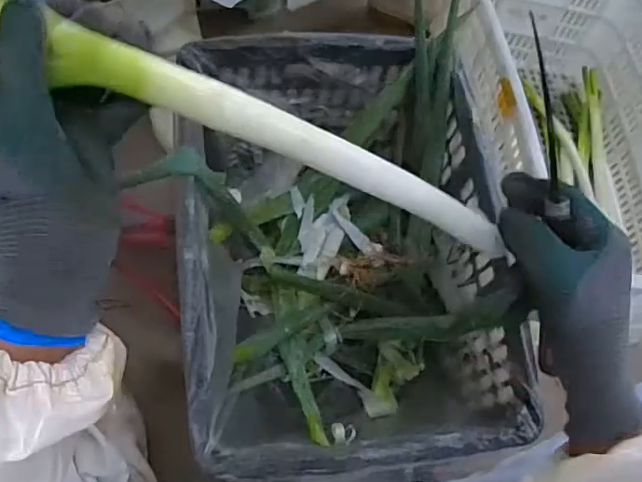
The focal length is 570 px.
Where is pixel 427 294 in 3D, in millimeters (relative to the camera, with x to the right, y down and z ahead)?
(140, 67, 740)

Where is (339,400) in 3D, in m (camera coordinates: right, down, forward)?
(0.025, 0.199, 0.702)

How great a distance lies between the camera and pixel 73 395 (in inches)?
8.97

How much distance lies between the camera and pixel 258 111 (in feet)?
0.931

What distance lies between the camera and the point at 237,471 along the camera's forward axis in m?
0.471

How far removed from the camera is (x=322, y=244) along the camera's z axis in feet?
2.544

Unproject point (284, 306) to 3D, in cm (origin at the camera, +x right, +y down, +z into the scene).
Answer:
(-4.8, 8.6, 74.5)

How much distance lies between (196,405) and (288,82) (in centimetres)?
42.1

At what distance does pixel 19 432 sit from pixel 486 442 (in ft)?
1.419

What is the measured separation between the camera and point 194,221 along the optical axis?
0.577 m

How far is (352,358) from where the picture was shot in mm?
770

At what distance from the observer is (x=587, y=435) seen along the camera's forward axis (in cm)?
30.6

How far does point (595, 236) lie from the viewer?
1.065ft

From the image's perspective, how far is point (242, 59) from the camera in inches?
26.27
